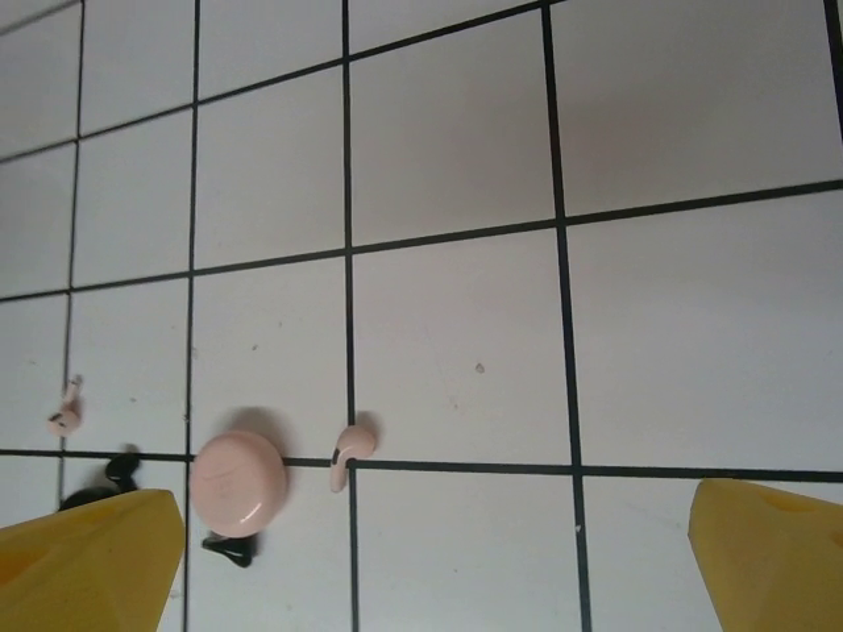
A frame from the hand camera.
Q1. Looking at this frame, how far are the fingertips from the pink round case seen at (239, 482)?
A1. about 17.3 cm

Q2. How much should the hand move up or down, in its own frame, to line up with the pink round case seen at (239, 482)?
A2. down: 10.0 cm

